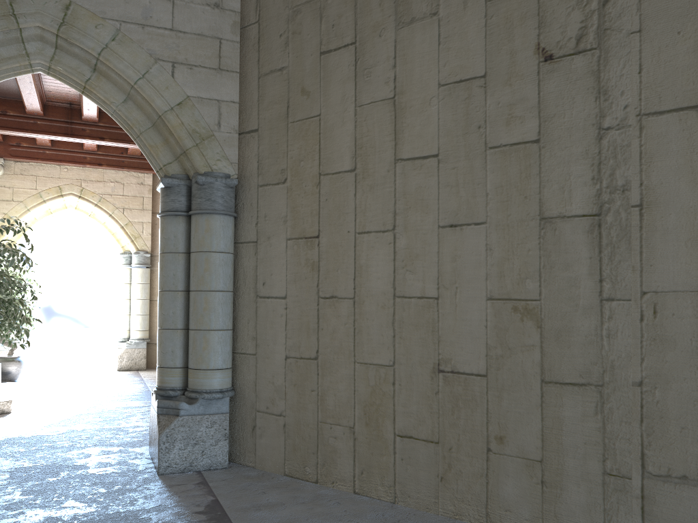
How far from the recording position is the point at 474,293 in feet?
8.99

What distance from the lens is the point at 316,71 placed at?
3385 millimetres

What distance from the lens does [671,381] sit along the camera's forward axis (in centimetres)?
223

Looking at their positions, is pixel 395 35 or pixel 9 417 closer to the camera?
pixel 395 35

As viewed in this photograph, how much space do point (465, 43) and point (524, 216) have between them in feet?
2.90

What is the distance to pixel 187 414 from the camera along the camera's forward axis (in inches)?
138

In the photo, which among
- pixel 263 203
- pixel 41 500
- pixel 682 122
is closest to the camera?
pixel 682 122

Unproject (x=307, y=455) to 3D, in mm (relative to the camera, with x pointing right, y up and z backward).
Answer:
(-232, -919, -3345)

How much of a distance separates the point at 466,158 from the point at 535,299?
0.73 metres

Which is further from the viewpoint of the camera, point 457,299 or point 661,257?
point 457,299

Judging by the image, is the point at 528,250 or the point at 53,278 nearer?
the point at 528,250

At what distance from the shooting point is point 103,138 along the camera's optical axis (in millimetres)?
7282

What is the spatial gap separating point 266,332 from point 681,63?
243 cm

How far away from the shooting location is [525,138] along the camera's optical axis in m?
2.61

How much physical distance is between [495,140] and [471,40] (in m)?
0.50

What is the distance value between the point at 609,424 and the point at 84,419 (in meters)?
4.25

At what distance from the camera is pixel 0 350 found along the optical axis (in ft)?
26.9

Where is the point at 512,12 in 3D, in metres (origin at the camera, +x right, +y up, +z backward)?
(0.72, 1.22, -2.67)

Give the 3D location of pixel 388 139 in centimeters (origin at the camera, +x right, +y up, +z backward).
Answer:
(20, 76, -307)

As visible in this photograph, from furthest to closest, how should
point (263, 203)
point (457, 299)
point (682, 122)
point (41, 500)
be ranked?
point (263, 203) → point (41, 500) → point (457, 299) → point (682, 122)

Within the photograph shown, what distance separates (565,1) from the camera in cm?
252

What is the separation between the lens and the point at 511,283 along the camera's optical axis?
2.63 m

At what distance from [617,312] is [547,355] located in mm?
331
